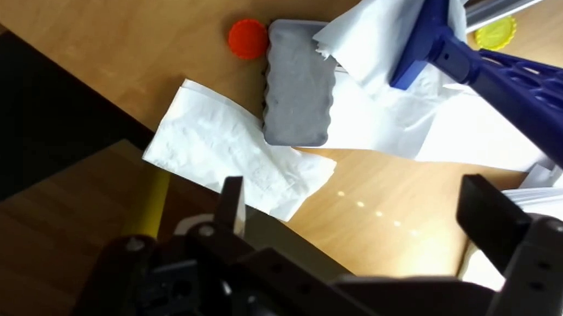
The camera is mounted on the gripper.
Suppose the robot spins its wrist half a turn around the camera's viewing axis. Would the crumpled tissue then appear right or left of the red disc?
Left.
To keep the red disc from colliding with the crumpled tissue, which sideways direction in the image should it not be moved, left or right?
Right.
